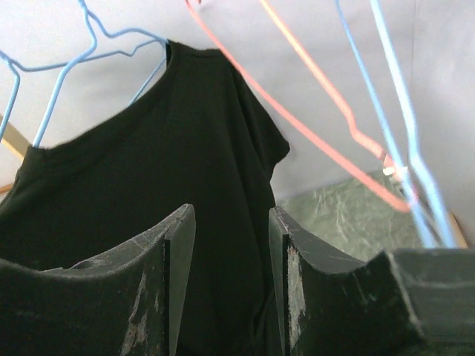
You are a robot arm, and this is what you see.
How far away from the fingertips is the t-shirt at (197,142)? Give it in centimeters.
~20.9 cm
